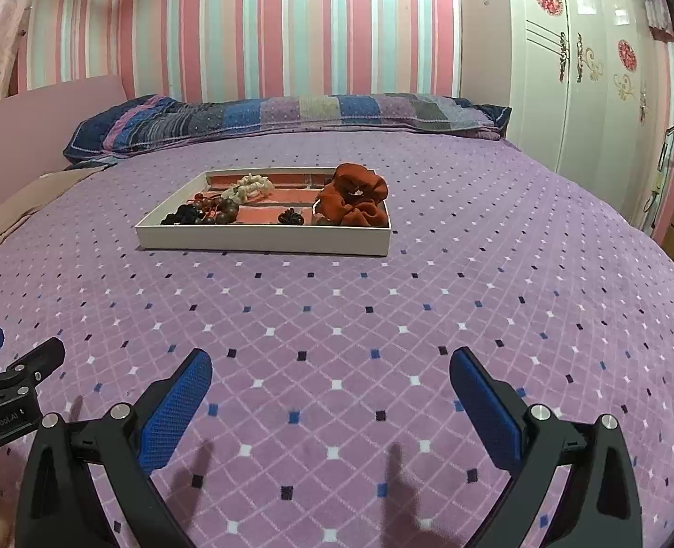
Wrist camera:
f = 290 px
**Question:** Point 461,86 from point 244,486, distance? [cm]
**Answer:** Approx. 201.1 centimetres.

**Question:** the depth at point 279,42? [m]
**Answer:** Approx. 1.273 metres.

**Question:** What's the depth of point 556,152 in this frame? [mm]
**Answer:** Approx. 1100 millimetres.

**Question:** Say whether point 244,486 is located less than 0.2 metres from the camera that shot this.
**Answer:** Yep.

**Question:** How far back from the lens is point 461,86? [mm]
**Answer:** Approx. 1422 millimetres.

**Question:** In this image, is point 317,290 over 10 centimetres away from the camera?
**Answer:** Yep.

